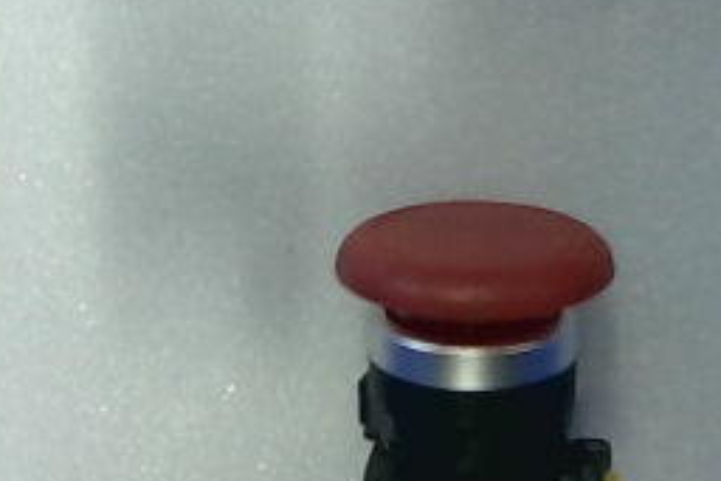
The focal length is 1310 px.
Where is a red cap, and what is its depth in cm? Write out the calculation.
Position in the image: (466, 271)
Edge pixels: (336, 263), (608, 281)
Size in the image = sqrt((608 - 336)^2 + (281 - 263)^2) = 273 px
Real size: about 3.7 cm
Distance from the camera = focal length * real size / size in the image = 1310 * 3.7 / 273 = 17.8 cm
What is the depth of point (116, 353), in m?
0.204
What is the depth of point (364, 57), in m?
0.198
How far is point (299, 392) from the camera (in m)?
0.205
